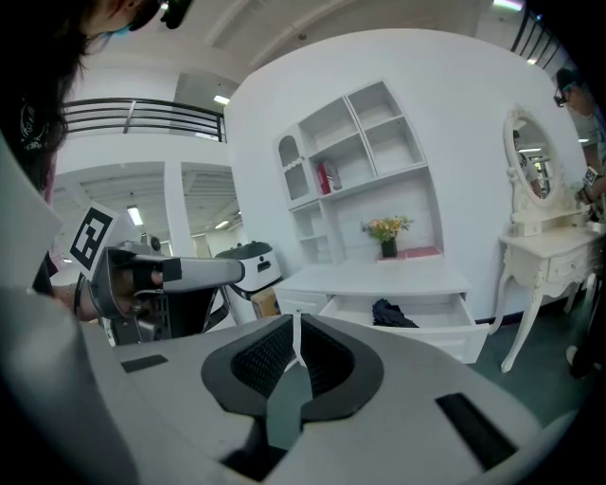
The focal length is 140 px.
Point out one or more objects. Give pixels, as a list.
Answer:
- umbrella [392,314]
- drawer [449,341]

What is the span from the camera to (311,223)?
1337mm

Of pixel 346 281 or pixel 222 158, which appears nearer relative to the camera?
pixel 346 281

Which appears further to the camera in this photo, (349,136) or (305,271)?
(305,271)

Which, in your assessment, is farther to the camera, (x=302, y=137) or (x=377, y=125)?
(x=302, y=137)

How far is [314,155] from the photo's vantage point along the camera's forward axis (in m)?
0.96

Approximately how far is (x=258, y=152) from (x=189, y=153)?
0.96m

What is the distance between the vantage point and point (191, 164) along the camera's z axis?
150.5 cm

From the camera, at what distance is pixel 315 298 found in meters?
0.73

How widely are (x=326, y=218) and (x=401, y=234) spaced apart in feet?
1.88

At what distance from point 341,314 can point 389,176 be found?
822mm

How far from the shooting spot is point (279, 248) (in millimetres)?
1663

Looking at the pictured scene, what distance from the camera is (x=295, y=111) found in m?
1.14

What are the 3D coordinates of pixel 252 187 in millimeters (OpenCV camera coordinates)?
(-638, -710, 1718)

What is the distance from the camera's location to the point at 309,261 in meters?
1.22

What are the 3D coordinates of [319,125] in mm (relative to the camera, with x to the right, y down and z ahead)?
(149, -993, 1015)

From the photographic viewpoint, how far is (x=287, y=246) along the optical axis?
1593mm

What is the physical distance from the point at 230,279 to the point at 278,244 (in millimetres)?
1540
